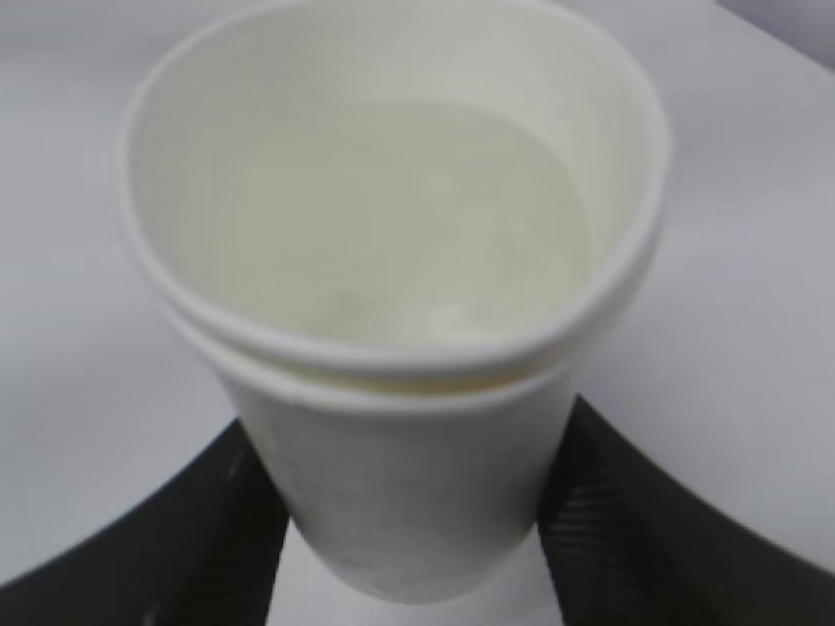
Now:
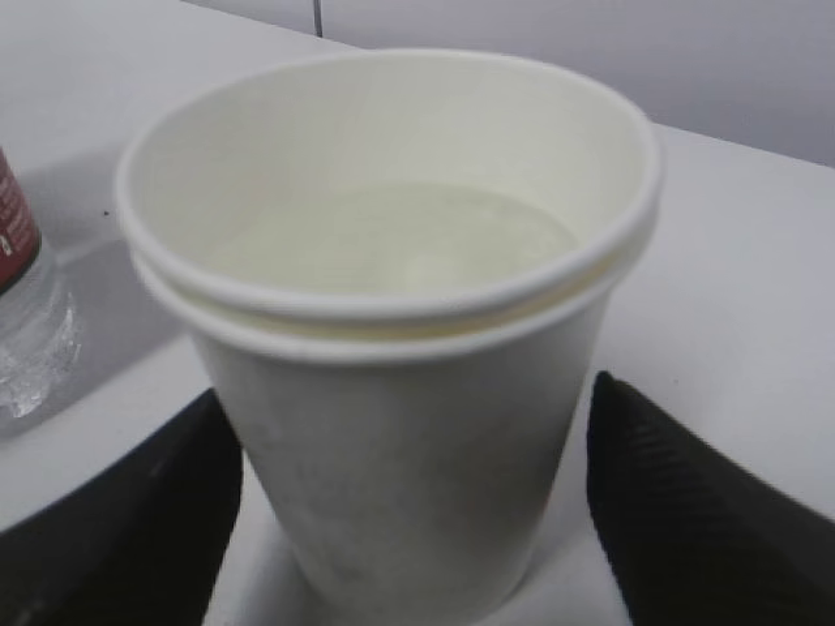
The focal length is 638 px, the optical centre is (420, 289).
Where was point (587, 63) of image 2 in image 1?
out of view
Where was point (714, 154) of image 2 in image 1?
out of view
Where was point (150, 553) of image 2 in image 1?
on the gripper
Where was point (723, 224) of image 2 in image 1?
out of view
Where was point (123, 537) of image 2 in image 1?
on the gripper
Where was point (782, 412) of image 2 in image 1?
out of view
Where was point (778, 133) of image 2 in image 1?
out of view
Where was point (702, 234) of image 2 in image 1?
out of view
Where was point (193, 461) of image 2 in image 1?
on the gripper
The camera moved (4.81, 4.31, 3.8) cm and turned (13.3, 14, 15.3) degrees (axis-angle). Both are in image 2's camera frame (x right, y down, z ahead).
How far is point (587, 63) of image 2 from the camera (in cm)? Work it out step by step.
Same point in image 1: out of view, so can't triangulate
Depth ≈ 34.2 cm
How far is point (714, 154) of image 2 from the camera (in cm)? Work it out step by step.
Same point in image 1: out of view, so can't triangulate
Depth ≈ 27.2 cm
